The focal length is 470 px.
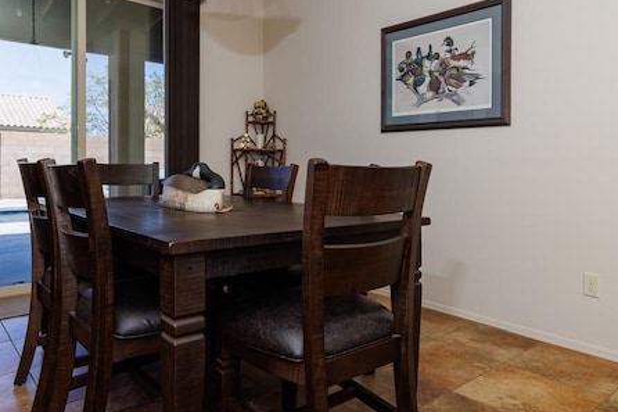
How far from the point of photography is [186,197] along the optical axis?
180cm

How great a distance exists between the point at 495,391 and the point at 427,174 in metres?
1.13

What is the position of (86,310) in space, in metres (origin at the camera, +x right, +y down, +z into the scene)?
(-0.67, 0.31, 1.44)

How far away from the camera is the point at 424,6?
2.92 m

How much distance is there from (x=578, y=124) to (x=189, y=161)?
2.75 m

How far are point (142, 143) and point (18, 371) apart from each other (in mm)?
2155

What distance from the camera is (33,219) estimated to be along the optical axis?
177 cm

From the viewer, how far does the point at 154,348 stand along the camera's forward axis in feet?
4.51

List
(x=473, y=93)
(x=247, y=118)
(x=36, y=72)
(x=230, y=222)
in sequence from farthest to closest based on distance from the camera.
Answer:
(x=247, y=118) > (x=36, y=72) > (x=473, y=93) > (x=230, y=222)

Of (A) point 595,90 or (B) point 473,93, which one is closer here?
(A) point 595,90

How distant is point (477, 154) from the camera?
2.73 metres

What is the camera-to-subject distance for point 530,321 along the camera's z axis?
8.42 feet

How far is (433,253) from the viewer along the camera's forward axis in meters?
3.02

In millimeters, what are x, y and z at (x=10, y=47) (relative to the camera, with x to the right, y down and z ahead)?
(-2024, -1073, 3129)

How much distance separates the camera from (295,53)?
154 inches

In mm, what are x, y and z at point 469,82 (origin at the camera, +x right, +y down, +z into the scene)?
(938, -725, 2708)

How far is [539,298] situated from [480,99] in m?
1.14

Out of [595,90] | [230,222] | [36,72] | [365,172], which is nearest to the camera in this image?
[365,172]

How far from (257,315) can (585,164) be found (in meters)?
1.86

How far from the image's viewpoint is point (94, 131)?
3.48 m

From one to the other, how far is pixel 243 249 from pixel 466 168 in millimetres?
1938

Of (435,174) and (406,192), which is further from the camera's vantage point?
(435,174)

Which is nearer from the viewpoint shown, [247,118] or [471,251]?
[471,251]
